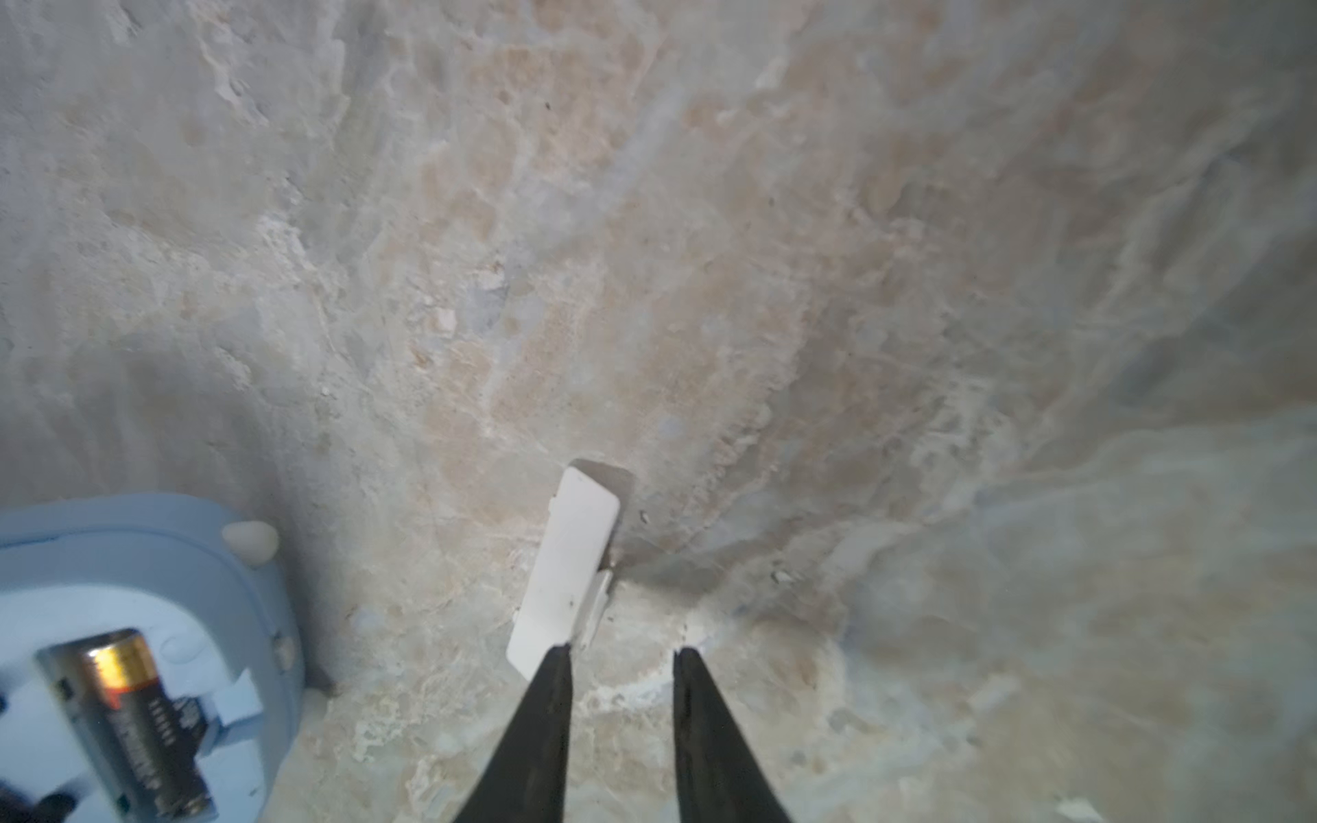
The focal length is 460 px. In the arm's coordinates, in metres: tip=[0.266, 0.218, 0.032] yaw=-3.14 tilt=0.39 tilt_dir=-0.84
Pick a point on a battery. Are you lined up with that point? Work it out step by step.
Battery: pixel (158, 744)
Where the gripper would land: (655, 613)
Gap right in the image ≈ -0.115 m
Gap up in the image ≈ -0.029 m
Image right, in the arm's axes = (cos(yaw), sin(yaw)) = (cos(-3.14), sin(-3.14)) = (-1.000, -0.002)
Image up, in the arm's axes = (-sin(yaw), cos(yaw)) = (0.002, -1.000)
Move = gap right × image right + gap up × image up = -0.115 × (-1.000, -0.002) + (-0.029) × (0.002, -1.000) = (0.115, 0.029) m
Target = tip + move = (0.266, 0.218) + (0.115, 0.029) = (0.381, 0.247) m
Length of the move = √(0.115² + 0.029²) = 0.119 m
Lined up (within 0.02 m)? 0.119 ≥ 0.02, so no
